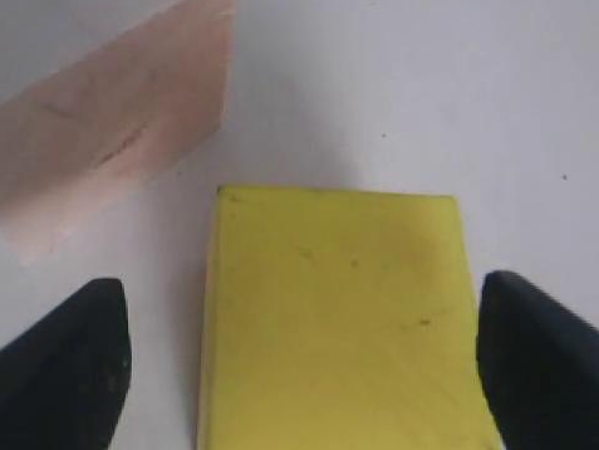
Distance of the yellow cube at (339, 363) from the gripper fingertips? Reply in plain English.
The Euclidean distance from the gripper fingertips to the yellow cube at (339, 363) is 14 millimetres.
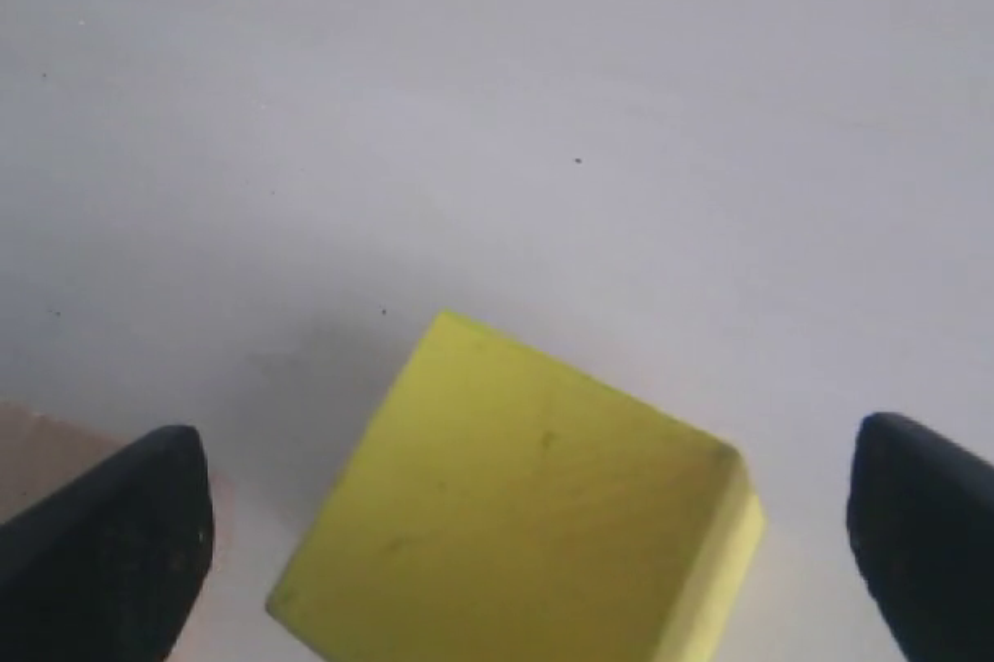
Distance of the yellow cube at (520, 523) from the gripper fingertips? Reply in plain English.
The Euclidean distance from the gripper fingertips to the yellow cube at (520, 523) is 9 millimetres.
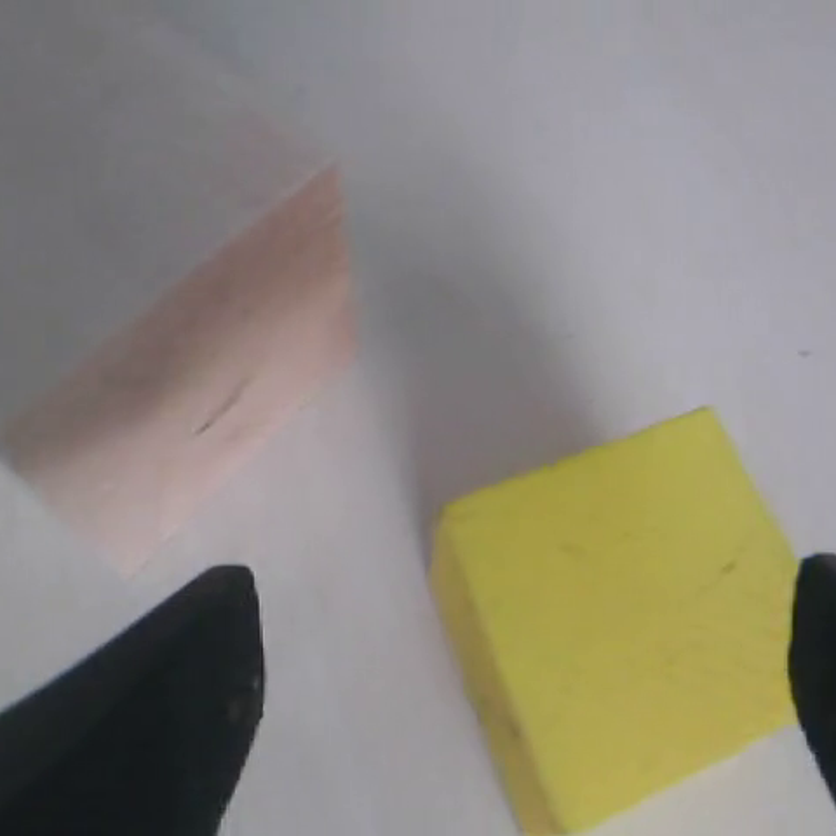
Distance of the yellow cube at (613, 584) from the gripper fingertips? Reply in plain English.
The Euclidean distance from the gripper fingertips to the yellow cube at (613, 584) is 36 millimetres.
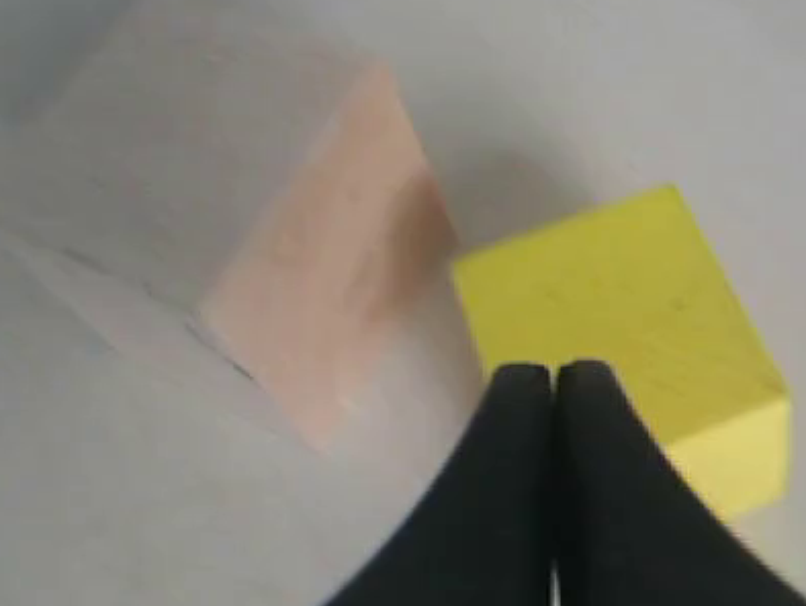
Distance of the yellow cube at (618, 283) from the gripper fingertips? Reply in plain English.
The Euclidean distance from the gripper fingertips to the yellow cube at (618, 283) is 115 millimetres.
